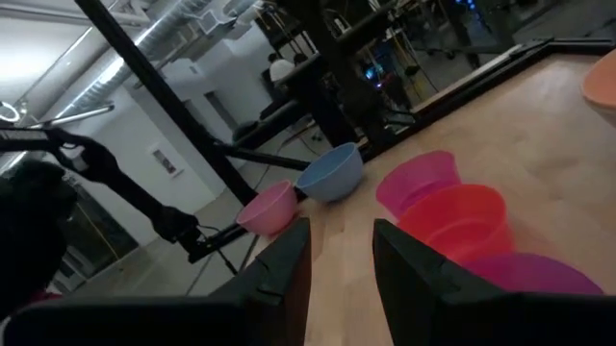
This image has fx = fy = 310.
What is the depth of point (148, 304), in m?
0.035
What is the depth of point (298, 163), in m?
0.796
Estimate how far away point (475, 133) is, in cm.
53.2
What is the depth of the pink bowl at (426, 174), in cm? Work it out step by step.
Actual size ~ 11.7 cm
Edges: (380, 202), (453, 160)
Apparent size = sqrt((453 - 380)**2 + (202 - 160)**2) = 84 px
Distance = focal length * actual size / apparent size = 310 * 11.7 / 84 = 43.2 cm
